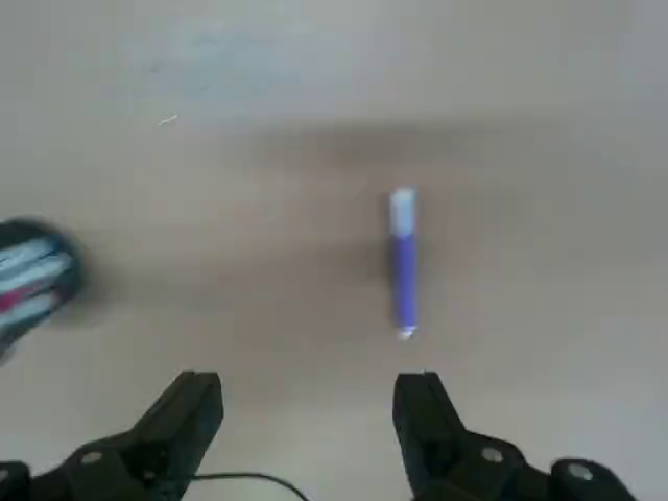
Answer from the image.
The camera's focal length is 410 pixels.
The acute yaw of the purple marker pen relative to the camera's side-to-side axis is 85 degrees.
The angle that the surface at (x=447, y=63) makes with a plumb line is 90 degrees.
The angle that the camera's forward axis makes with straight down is 22 degrees.
